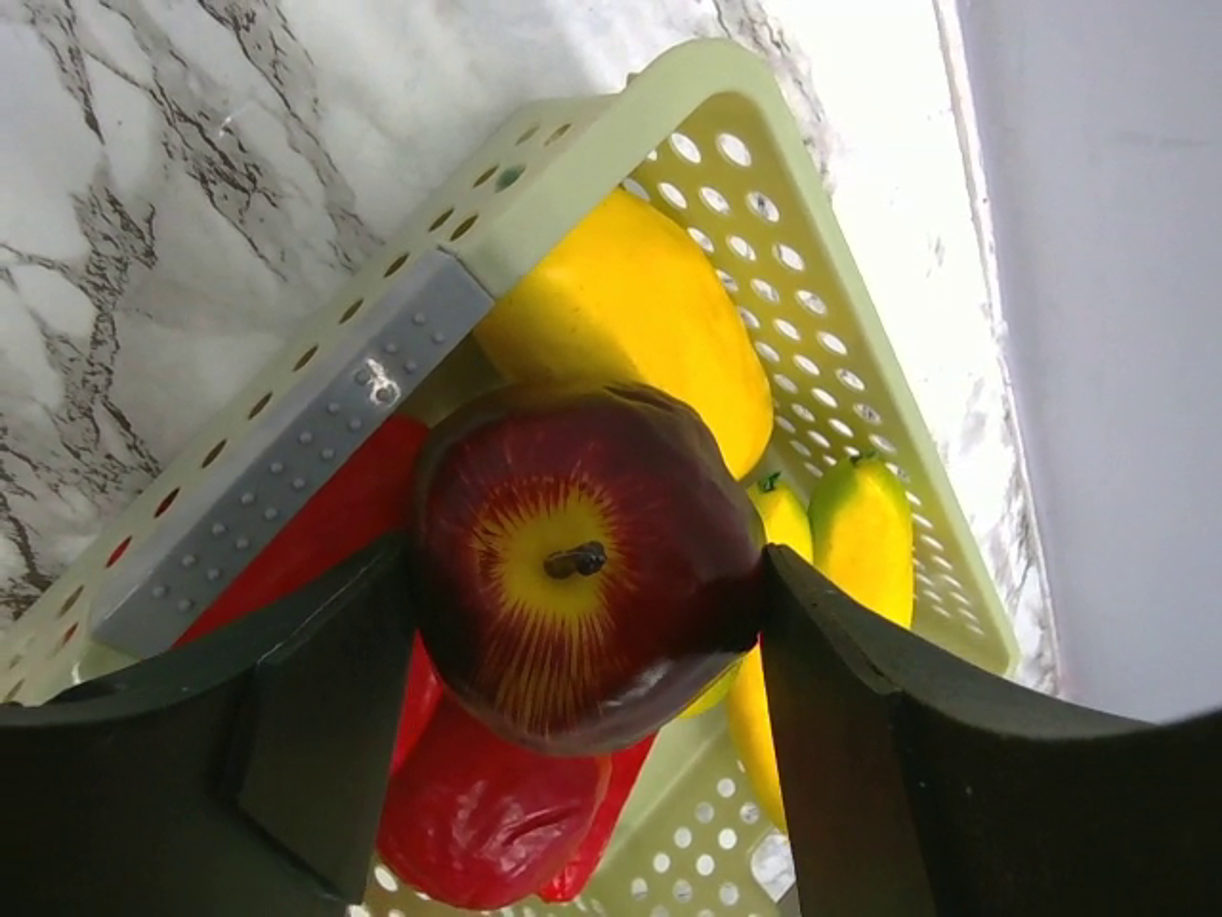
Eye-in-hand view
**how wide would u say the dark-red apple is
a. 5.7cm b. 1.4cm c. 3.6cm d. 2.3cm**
a.

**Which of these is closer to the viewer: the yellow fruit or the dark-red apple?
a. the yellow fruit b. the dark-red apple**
b.

